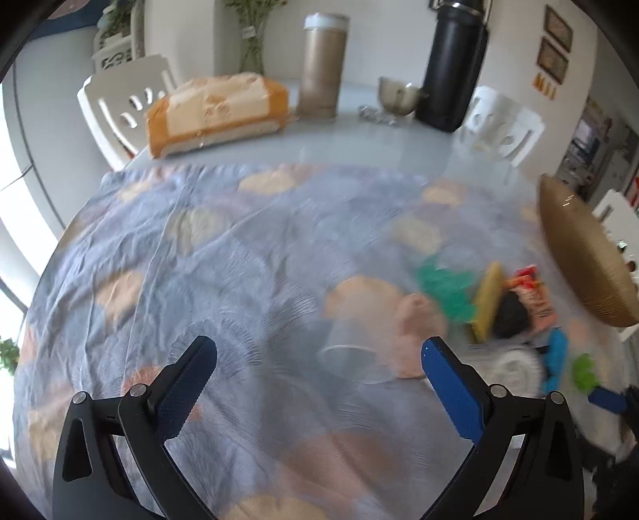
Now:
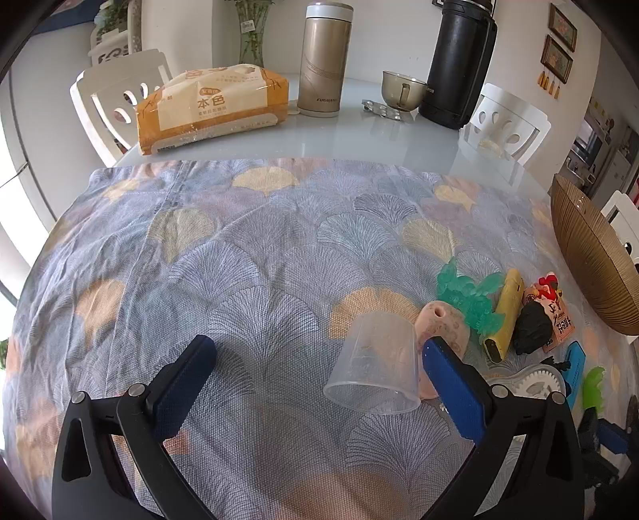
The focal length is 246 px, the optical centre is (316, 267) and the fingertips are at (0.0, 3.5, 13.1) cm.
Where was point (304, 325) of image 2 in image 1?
[304, 307]
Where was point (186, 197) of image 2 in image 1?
[197, 198]
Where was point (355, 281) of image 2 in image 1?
[347, 271]
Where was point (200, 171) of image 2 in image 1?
[208, 174]
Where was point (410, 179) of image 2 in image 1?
[401, 181]
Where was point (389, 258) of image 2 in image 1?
[379, 252]
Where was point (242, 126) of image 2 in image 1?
[246, 132]
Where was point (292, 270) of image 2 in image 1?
[293, 262]
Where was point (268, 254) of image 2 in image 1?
[272, 248]
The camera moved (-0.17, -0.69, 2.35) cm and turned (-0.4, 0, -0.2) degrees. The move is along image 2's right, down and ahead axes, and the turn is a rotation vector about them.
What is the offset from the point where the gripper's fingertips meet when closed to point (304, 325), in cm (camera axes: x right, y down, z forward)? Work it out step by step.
In image 1: (304, 307)
Lens distortion: small
With the camera's turn undone = (304, 307) rotated by (0.4, 0, 0.2) degrees = (304, 305)
Disparity in y = 305 - 325 = -20 px
Pixels from centre = 305 - 267 = 38 px
Depth = (focal length · move down - pixels from centre · move ahead) / disparity = (246 · (-0.69) - 38 · 2.35) / (-20) = (-169.74 - 89.3) / (-20) = -259.04 / (-20) = 13.0 cm
Right of the camera = (x - centre x) · depth / focal length = (304 - 316) · 13.0 / 246 = -0.6 cm
Down from the camera = (y - centre y) · depth / focal length = (325 - 267) · 13.0 / 246 = 3.1 cm
From the fingertips = (right, down, depth) - fingertips = (-0.6, 3.1, 13.0) - (0.0, 3.5, 13.1) = (-0.6, -0.4, -0.1) cm
If I closed now, would that point be between the fingertips? yes
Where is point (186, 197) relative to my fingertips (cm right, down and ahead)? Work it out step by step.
In image 1: (197, 198)
Lens distortion: too large to triangulate
Depth by eye ≈ 18.0 cm
Right of the camera ≈ -10.9 cm
Down from the camera ≈ -5.9 cm
From the fingertips = (right, down, depth) - fingertips = (-10.9, -5.9, 18.0) - (0.0, 3.5, 13.1) = (-10.9, -9.4, 4.9) cm
If I closed now, would that point be between the fingertips? no
